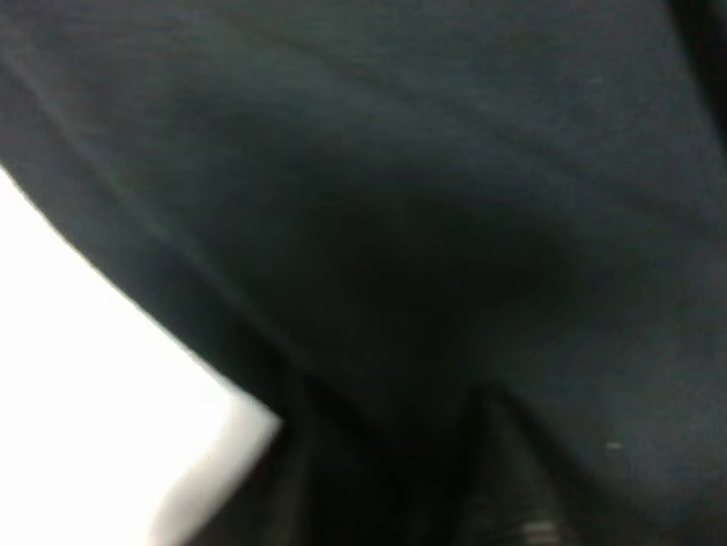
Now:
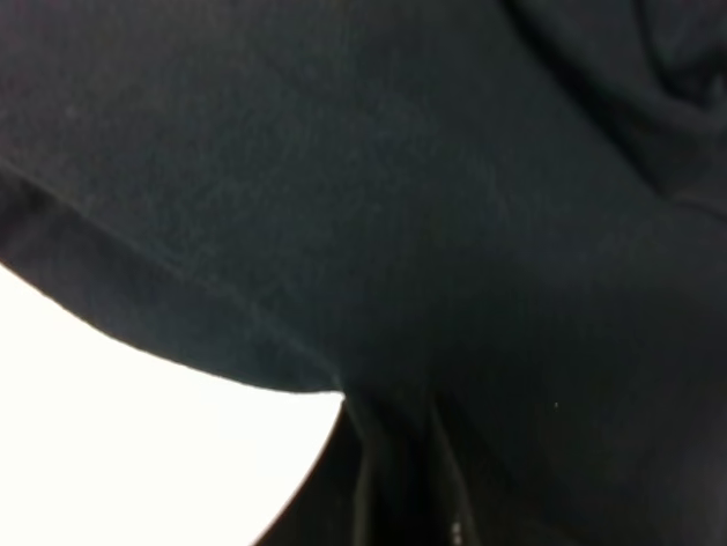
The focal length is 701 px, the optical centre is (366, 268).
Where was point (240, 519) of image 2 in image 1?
out of view
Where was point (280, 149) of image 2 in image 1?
out of view
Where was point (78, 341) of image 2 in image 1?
out of view
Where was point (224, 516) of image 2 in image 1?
out of view
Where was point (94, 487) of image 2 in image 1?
out of view
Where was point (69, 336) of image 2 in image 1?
out of view
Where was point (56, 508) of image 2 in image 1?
out of view
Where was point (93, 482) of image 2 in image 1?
out of view
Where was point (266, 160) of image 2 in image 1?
out of view
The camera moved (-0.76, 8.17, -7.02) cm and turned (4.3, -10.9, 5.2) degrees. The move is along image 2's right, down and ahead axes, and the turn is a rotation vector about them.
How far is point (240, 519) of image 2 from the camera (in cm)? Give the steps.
In image 1: out of view, so can't triangulate
Depth: about 15.5 cm
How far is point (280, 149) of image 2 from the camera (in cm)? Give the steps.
In image 1: out of view, so can't triangulate
Depth: about 13.7 cm
